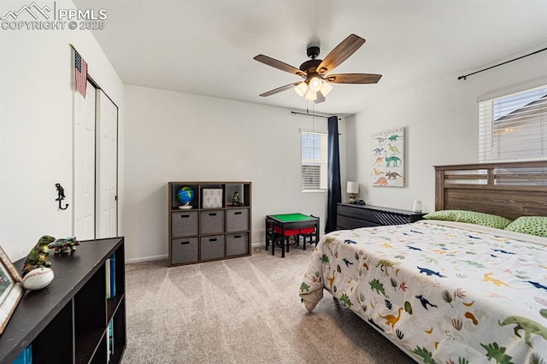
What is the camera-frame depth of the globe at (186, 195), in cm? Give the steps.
Edge pixels: (185, 185), (185, 205)
True span across the view ≈ 28.5 cm
Apparent span = 205 - 185 = 20 px
Focal length ≈ 230 px
Depth = focal length × true span / apparent span = 230 × 28.5 / 20 = 327.8 cm
